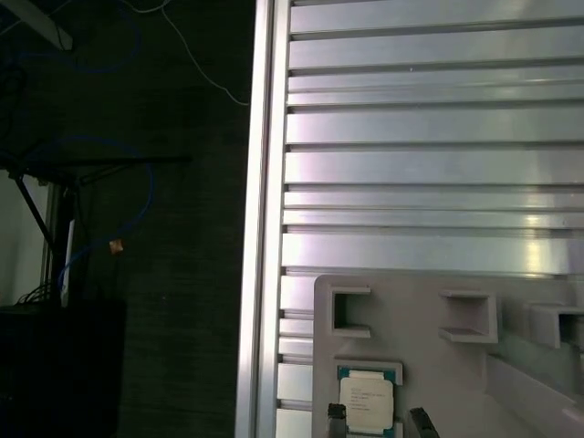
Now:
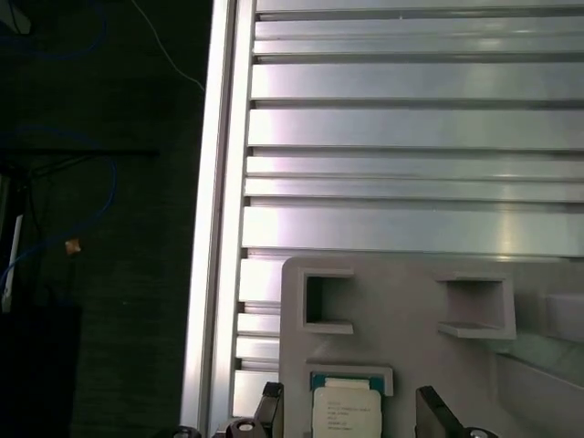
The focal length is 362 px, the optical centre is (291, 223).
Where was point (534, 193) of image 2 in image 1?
[524, 222]
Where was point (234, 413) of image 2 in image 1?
[278, 397]
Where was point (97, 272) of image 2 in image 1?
[138, 270]
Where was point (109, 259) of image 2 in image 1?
[149, 258]
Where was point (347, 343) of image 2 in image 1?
[367, 344]
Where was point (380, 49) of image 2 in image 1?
[394, 99]
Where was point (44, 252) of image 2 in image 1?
[91, 251]
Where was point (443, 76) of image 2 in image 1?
[448, 121]
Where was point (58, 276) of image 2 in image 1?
[105, 274]
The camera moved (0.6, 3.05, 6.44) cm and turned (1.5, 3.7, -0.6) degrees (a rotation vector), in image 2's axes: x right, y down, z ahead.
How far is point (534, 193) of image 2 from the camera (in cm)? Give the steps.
In image 1: (524, 222)
Lens distortion: small
Corrected for the turn = (524, 222) rotated by (-1.5, -3.7, 0.6) degrees = (492, 234)
Disparity in x = 492 − 534 = -42 px
Pixels from centre = 492 − 291 = 201 px
Depth = (focal length × move right − pixels from centre × move ahead) / disparity = (362 × 0.6 − 201 × 6.44) / (-42) = (217.2 − 1294.44) / (-42) = -1077.24 / (-42) = 25.6 cm
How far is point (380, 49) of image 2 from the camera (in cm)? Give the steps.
In image 1: (394, 99)
Lens distortion: small
Corrected for the turn = (394, 99) rotated by (-1.5, -3.7, 0.6) degrees = (370, 112)
Disparity in y = 112 − 49 = 63 px
Pixels from centre = 112 − 223 = -111 px
Depth = (focal length × move down − pixels from centre × move ahead) / disparity = (362 × 3.05 − (-111) × 6.44) / 63 = (1104.1 − (-714.84)) / 63 = 1818.94 / 63 = 28.9 cm
